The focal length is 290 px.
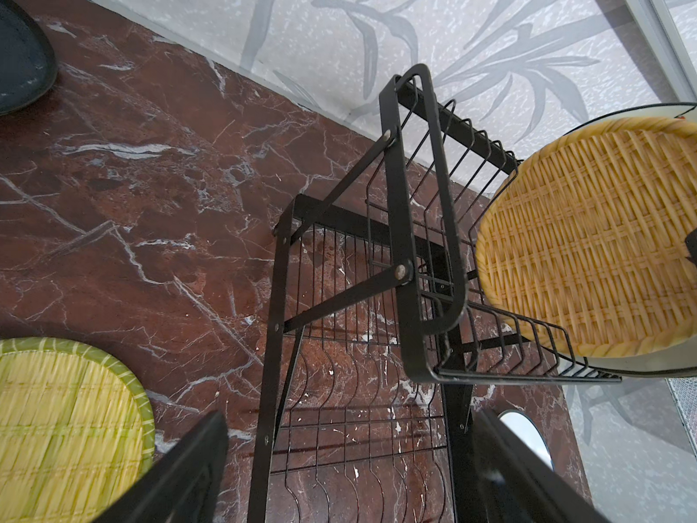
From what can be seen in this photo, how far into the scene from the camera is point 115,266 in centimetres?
29.6

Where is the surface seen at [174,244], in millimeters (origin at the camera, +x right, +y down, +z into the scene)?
(-195, -18, 331)

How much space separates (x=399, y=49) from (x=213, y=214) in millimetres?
388

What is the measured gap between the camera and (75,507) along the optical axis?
224 millimetres

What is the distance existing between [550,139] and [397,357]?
597 millimetres

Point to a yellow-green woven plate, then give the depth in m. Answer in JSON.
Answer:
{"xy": [24, 416], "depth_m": 0.225}

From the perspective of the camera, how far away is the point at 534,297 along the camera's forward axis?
260 millimetres

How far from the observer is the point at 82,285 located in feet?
0.91

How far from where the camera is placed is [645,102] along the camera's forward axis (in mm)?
587

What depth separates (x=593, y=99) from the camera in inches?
22.70

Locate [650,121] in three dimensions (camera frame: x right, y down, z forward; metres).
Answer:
(0.236, -0.102, 0.226)

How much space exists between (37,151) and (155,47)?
0.672ft

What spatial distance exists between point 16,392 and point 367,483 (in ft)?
1.16

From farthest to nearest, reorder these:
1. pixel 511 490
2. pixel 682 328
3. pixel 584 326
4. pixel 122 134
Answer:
1. pixel 122 134
2. pixel 584 326
3. pixel 682 328
4. pixel 511 490

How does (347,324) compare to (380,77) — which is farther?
(380,77)

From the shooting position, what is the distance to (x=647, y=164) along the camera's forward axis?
0.742ft

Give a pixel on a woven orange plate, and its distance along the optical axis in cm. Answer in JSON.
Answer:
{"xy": [603, 235], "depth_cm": 23.7}

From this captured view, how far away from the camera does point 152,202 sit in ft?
1.09

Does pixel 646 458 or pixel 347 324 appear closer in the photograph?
pixel 347 324
